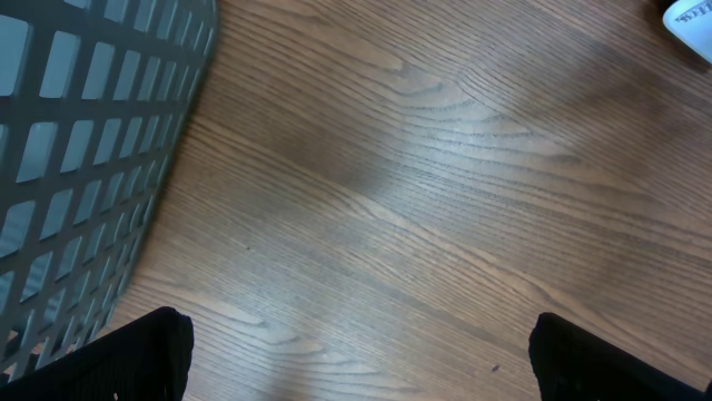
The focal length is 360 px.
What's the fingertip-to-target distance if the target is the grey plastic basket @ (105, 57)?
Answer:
~16.2 centimeters
